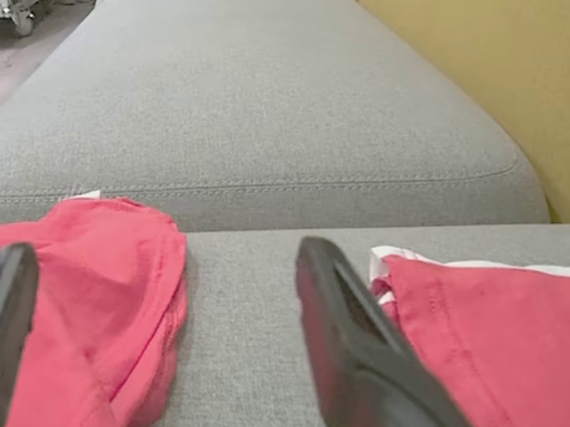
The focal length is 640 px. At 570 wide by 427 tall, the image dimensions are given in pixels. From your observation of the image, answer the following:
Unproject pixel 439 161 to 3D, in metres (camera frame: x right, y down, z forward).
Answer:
(0.128, -0.044, 0.578)

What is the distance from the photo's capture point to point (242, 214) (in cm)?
54.0

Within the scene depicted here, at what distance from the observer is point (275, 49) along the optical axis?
2.670 ft

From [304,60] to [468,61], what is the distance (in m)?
0.20

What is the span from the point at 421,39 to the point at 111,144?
1.988ft

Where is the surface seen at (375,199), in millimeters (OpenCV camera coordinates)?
(73, -12, 553)

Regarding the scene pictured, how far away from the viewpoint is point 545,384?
0.711 ft

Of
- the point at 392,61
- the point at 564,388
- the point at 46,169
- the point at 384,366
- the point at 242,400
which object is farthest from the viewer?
the point at 392,61

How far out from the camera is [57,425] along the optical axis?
192mm

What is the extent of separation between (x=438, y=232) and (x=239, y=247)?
0.431 ft

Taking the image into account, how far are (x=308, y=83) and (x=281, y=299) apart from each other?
420 mm

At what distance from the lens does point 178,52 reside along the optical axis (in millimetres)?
803

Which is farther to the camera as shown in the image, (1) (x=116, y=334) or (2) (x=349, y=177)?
(2) (x=349, y=177)

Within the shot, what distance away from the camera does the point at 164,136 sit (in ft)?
1.90

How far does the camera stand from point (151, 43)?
33.57 inches

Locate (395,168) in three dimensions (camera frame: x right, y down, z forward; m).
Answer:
(0.090, -0.039, 0.565)

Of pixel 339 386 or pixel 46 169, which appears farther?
pixel 46 169

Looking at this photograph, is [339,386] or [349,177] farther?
[349,177]

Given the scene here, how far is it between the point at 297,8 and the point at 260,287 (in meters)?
0.84

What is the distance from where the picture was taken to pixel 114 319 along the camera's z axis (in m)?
0.27

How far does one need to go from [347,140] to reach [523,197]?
154 millimetres

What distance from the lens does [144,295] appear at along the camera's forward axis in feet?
0.96

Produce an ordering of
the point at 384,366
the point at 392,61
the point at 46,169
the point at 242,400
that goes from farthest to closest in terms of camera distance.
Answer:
the point at 392,61
the point at 46,169
the point at 242,400
the point at 384,366
